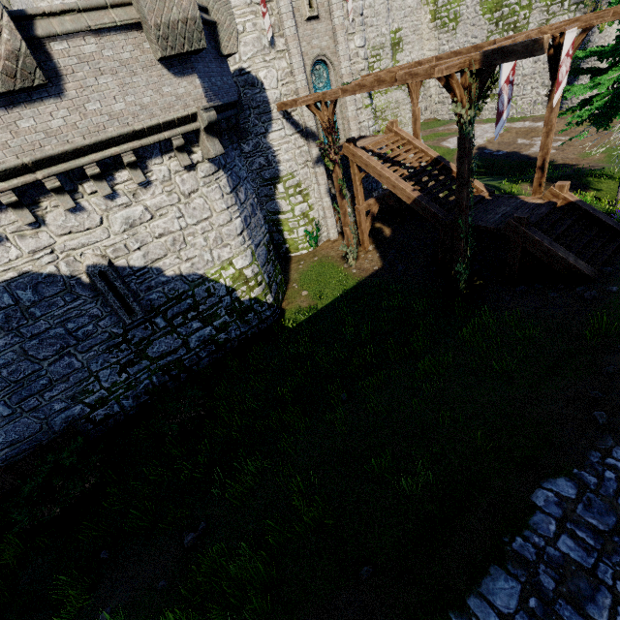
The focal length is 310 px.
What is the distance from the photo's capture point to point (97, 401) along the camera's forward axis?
35.9 feet

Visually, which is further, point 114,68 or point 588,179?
point 588,179

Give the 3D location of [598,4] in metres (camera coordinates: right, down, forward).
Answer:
(21.54, -22.85, 23.17)

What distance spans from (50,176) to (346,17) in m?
16.0

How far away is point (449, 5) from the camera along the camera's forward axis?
1201 inches

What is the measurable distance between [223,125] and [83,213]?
5246mm

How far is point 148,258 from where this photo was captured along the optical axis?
33.8 feet

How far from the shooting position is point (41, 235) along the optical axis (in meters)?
8.50

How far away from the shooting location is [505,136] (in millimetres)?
26250

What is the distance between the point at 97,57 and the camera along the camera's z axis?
7.59 meters

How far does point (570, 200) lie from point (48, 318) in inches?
715

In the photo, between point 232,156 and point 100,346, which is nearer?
point 100,346

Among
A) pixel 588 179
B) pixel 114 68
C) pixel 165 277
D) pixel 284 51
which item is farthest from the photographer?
pixel 588 179

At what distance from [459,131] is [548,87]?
29.7 m

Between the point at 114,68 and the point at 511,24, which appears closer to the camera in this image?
the point at 114,68

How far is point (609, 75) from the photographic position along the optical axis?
11.5 meters

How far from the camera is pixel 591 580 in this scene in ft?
12.3

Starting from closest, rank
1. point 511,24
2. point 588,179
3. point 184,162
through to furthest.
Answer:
point 184,162, point 588,179, point 511,24

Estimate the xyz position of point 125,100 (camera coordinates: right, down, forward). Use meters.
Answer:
(-4.87, -5.53, 8.18)

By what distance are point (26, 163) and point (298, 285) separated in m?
11.2

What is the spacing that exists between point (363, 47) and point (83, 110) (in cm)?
1536

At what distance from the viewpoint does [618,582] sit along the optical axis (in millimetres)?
3684

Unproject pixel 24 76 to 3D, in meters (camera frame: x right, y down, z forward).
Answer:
(-6.24, -5.11, 6.78)
